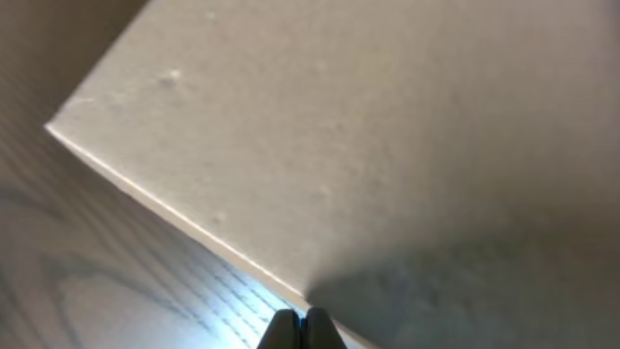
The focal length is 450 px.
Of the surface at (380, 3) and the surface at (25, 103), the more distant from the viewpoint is the surface at (25, 103).
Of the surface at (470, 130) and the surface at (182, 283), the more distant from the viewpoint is the surface at (182, 283).
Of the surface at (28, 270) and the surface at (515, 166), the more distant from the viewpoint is the surface at (28, 270).
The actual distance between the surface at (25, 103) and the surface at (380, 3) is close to 27.0 cm.
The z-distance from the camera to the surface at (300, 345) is 7.8 cm.
